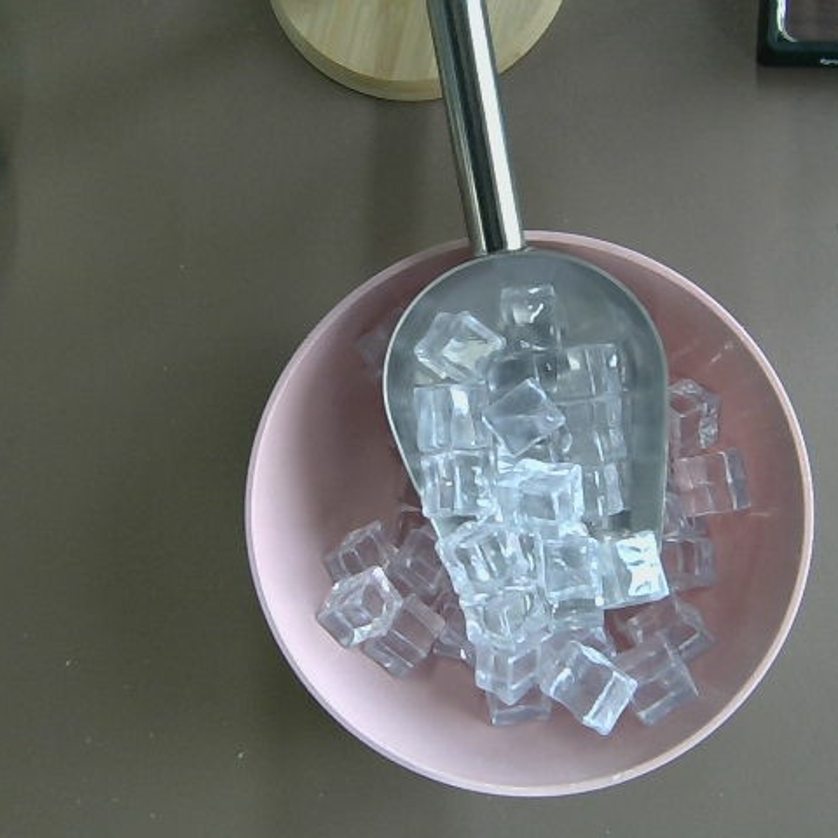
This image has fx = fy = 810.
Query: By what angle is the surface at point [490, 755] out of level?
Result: about 77°
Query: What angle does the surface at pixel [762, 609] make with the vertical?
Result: about 10°
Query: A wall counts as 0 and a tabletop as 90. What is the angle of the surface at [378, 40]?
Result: about 89°
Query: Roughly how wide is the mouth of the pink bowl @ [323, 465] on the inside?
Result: about 19.0 cm
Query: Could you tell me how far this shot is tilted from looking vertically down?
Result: about 8°
